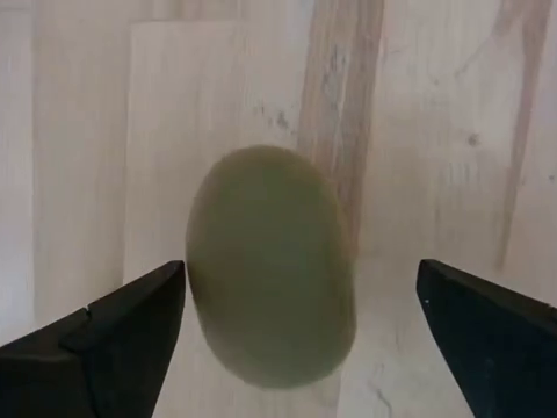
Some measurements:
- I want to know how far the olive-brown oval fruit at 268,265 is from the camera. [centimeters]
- 9.9cm
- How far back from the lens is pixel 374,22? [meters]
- 0.124m
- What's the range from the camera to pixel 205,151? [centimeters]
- 14.2cm
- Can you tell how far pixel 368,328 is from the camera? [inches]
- 5.3in
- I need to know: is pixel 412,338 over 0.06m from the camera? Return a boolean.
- true
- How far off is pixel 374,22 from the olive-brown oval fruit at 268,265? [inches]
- 3.4in
